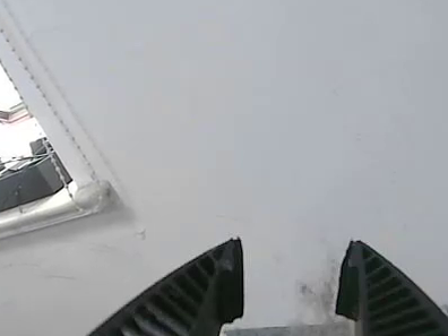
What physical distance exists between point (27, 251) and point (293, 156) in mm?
525

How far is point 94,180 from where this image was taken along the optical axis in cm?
70.1

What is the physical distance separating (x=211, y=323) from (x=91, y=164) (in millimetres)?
611

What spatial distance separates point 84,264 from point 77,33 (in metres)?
0.38

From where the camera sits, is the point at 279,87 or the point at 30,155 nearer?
the point at 279,87

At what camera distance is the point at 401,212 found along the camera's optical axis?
0.52 m

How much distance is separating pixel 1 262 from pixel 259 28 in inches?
26.14

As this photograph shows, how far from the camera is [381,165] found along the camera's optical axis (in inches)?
19.69

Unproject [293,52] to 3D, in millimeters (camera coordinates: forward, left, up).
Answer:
(483, -67, 111)

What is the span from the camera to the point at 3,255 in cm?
90.8

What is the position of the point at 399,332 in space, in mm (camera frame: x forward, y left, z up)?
(90, -31, -30)

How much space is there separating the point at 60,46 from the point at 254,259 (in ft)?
1.13

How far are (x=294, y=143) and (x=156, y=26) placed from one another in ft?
0.62

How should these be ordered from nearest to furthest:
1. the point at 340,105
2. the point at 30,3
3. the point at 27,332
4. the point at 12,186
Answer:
the point at 340,105 < the point at 30,3 < the point at 12,186 < the point at 27,332

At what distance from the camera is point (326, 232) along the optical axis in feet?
1.89

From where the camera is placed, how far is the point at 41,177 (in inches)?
30.33

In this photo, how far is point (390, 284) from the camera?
0.10 metres

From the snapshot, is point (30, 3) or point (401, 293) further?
point (30, 3)

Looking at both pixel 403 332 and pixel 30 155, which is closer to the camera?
pixel 403 332

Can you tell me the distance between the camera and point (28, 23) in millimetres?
616

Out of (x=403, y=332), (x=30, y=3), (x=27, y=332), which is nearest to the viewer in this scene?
(x=403, y=332)

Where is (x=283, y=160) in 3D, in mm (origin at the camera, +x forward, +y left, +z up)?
(551, -64, 9)

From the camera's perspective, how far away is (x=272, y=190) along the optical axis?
0.58m
